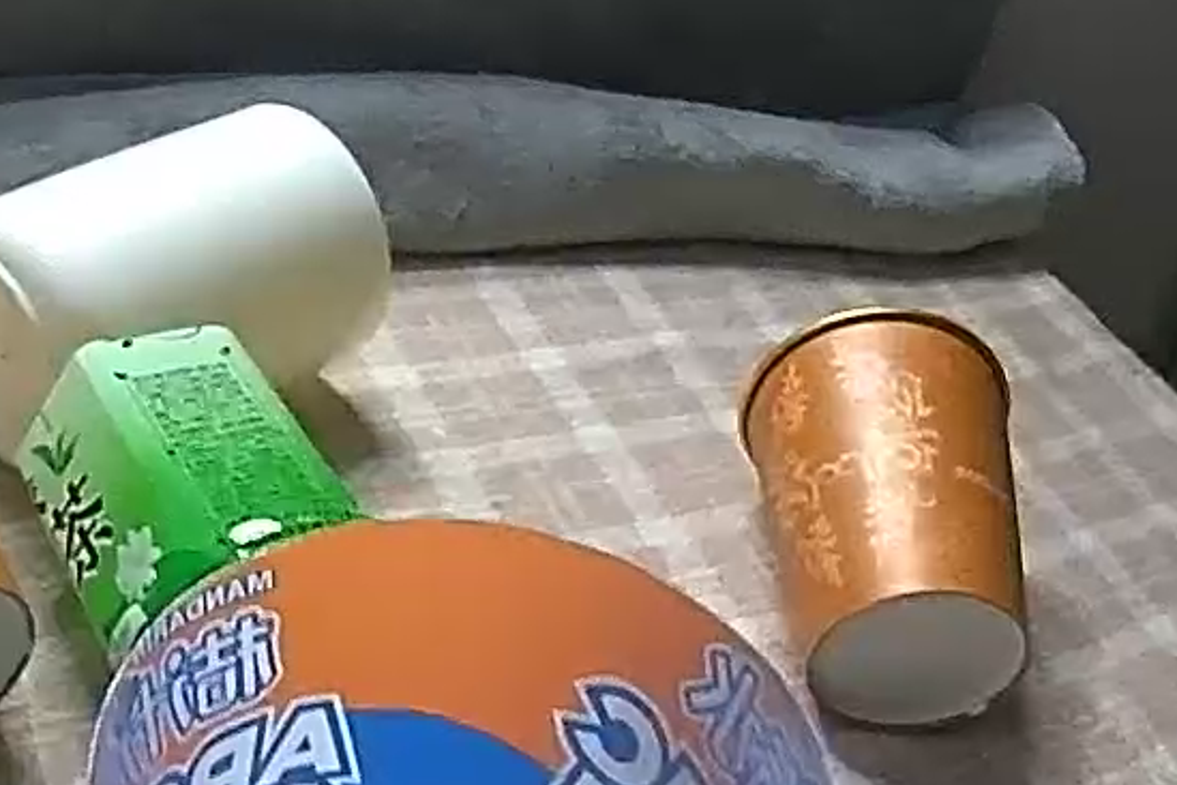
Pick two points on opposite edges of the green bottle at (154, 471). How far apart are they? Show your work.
Real size ~ 5.4 cm
Opposite edges: (48, 535), (282, 396)
Apparent size = sqrt((282 - 48)**2 + (535 - 396)**2) = 272 px
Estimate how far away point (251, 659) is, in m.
0.125
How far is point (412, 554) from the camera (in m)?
0.132
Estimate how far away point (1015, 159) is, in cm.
47.5
